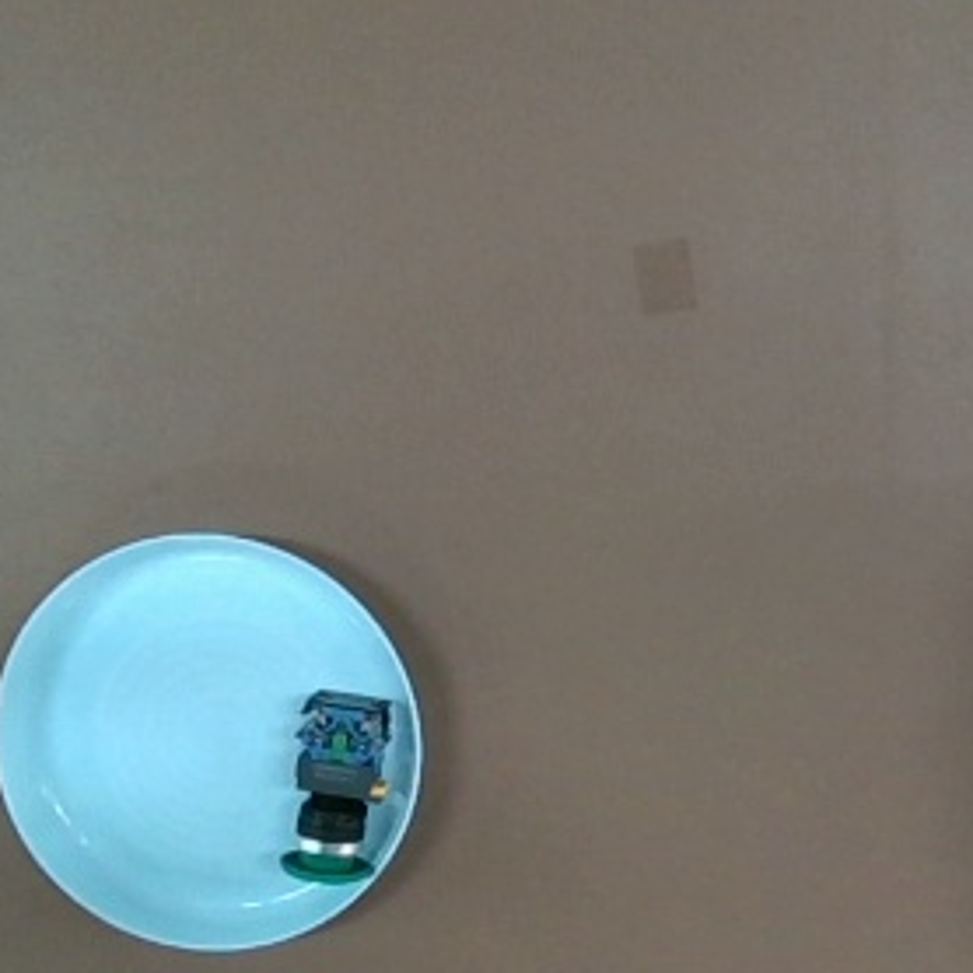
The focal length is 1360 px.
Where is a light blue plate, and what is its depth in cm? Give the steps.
Location: (162, 677)
Opposite edges: (208, 537), (208, 950)
Apparent size = 950 − 537 = 413 px
Real size ≈ 18.4 cm
Depth = focal length × real size ÷ apparent size = 1360 × 18.4 ÷ 413 = 60.6 cm
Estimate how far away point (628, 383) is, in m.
0.583
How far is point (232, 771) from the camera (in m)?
0.603
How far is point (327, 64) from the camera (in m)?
0.563
